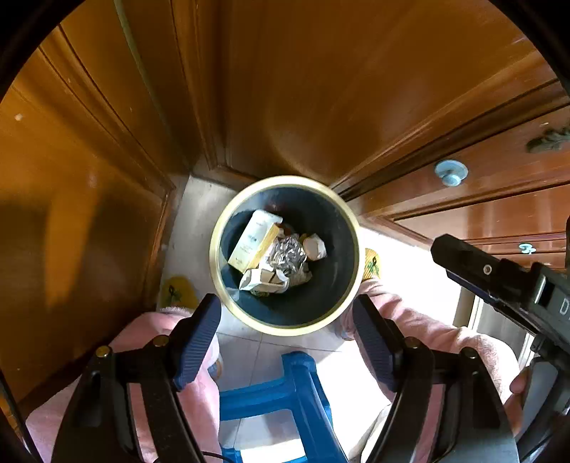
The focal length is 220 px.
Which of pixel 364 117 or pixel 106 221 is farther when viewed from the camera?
pixel 106 221

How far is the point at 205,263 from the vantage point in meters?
0.502

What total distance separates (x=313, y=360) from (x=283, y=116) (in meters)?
0.567

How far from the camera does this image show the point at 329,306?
13.87 inches

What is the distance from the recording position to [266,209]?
44.3 cm

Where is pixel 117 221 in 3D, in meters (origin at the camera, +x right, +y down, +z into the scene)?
(-0.202, -0.024, 0.209)

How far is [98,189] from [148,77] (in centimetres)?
12.8

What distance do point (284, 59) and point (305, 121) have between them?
0.081m

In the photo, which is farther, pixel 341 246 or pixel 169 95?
pixel 341 246

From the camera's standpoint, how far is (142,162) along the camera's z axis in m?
0.232

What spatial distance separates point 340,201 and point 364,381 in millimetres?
632

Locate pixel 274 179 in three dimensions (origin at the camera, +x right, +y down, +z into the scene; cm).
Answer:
(-1.4, -9.1, 31.3)

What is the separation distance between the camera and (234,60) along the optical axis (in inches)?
5.16

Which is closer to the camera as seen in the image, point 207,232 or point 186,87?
point 186,87

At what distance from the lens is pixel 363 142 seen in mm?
203

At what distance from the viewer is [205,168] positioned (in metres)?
0.413

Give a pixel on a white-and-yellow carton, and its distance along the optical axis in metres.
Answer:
(253,239), 0.421 metres

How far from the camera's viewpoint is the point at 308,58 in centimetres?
11.8
